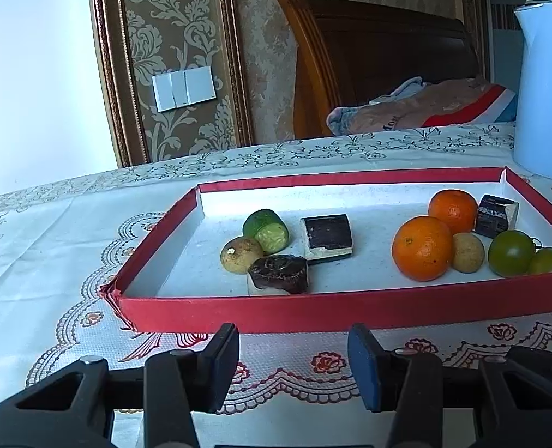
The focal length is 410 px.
the small brown fruit at (240, 254) camera depth: 11.6in
estimated depth of the red tray at (353, 306): 8.6in
depth at the green fruit at (267, 223): 12.4in
depth at the wooden headboard at (381, 56): 58.3in
real distance the point at (525, 342) to the small brown fruit at (240, 254): 7.9in
dist the red tray at (353, 306) to the wooden headboard at (381, 56): 58.8in
